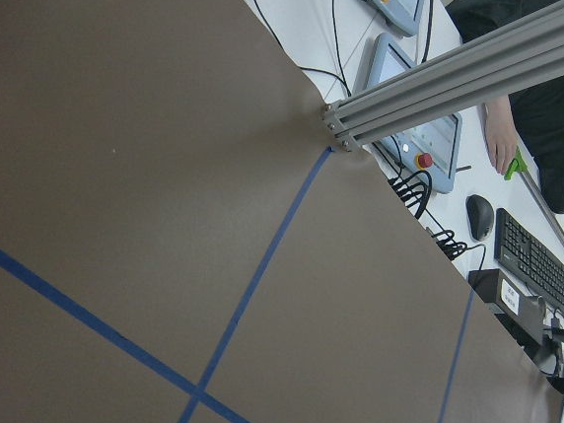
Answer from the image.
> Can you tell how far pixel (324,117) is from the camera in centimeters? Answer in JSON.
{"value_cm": 61.8}
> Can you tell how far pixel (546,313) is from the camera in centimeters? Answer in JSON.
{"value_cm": 116.4}
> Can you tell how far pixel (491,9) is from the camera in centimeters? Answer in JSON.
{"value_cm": 119.1}
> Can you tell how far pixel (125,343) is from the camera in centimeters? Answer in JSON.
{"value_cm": 40.7}
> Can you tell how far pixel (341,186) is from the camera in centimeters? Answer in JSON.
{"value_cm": 62.7}
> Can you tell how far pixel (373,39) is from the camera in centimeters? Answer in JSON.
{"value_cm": 92.5}
